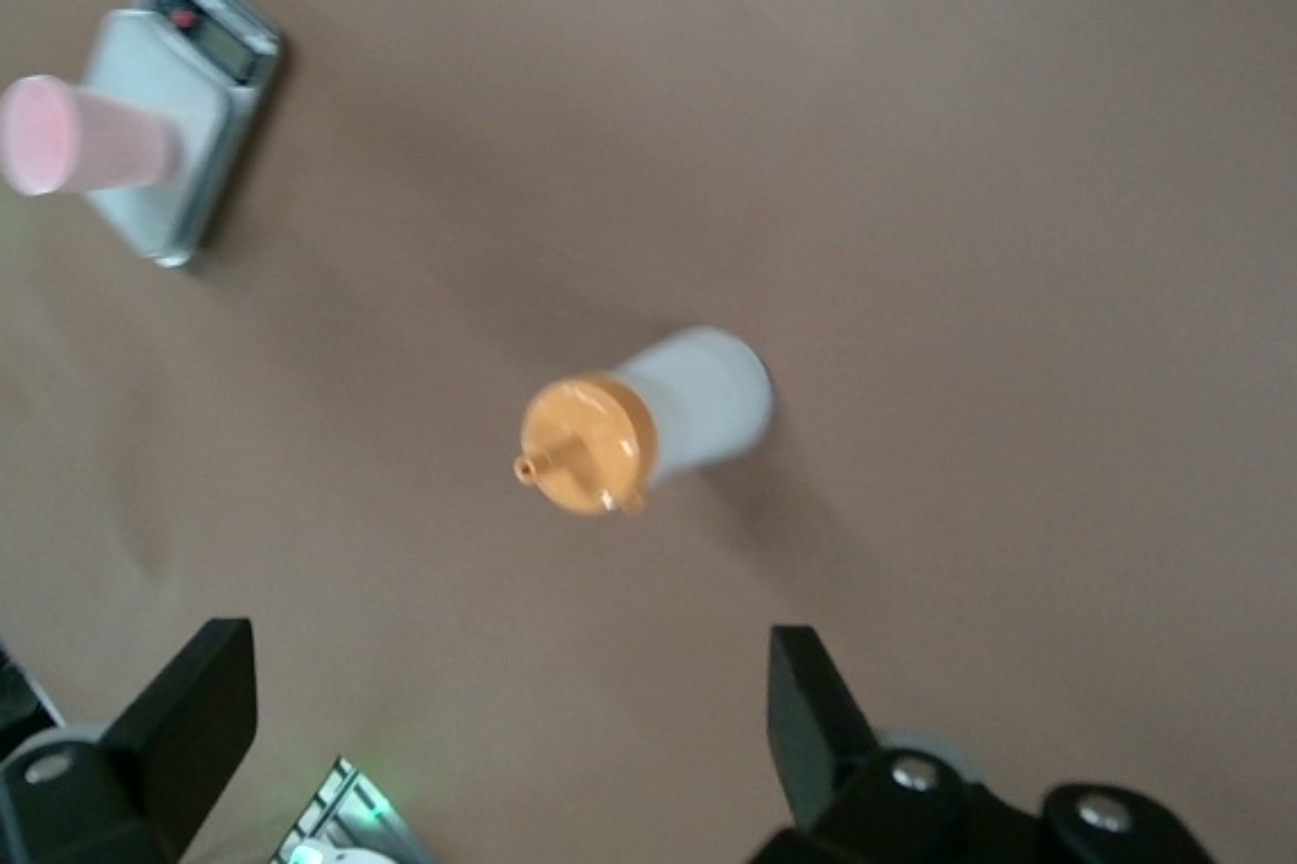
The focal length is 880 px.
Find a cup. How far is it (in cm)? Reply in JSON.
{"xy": [71, 134], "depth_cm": 55.3}
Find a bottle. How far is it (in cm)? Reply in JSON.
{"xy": [654, 422], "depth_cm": 35.9}
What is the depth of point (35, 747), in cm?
10.3
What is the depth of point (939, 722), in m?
0.445
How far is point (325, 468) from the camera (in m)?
0.633
